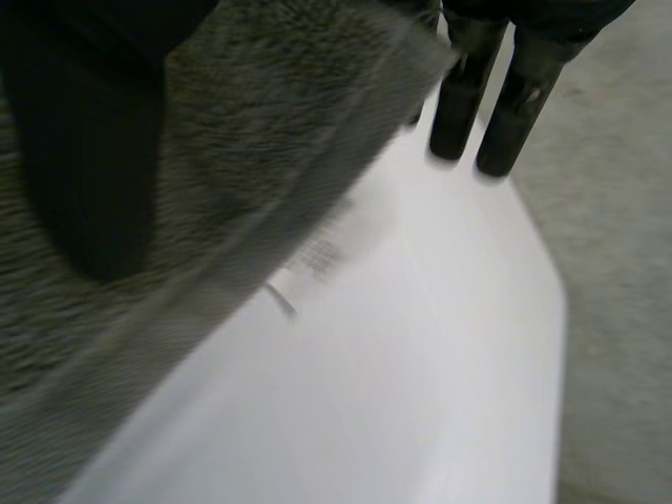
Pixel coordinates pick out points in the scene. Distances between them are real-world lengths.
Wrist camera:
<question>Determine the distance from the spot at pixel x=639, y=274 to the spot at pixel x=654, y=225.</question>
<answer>6.9 centimeters</answer>
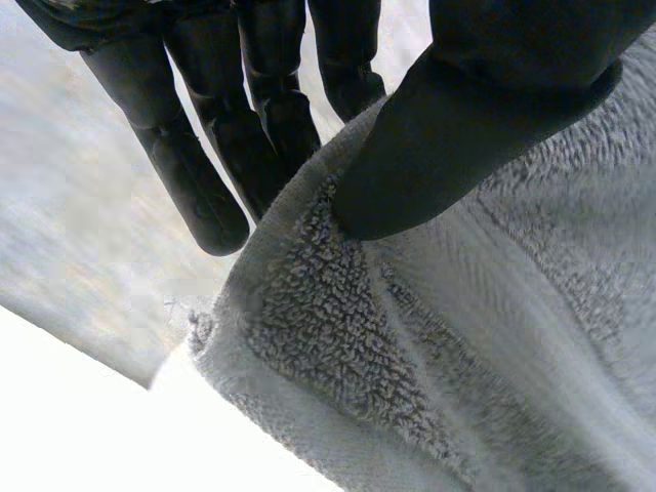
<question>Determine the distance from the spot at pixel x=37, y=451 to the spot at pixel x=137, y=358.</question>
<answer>26.5 centimeters</answer>
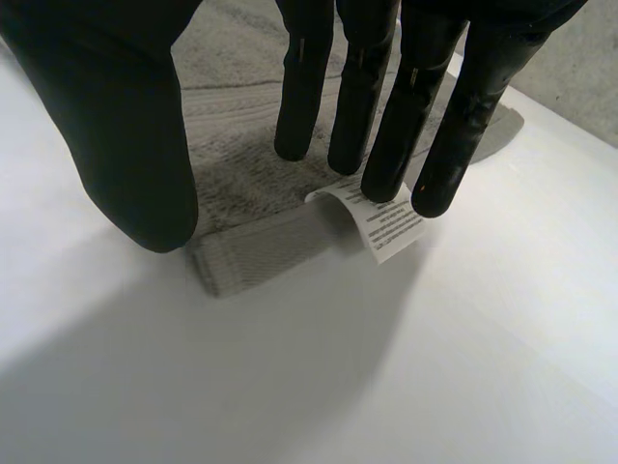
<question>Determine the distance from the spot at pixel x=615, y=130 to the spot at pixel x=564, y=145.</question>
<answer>11.2 centimeters</answer>
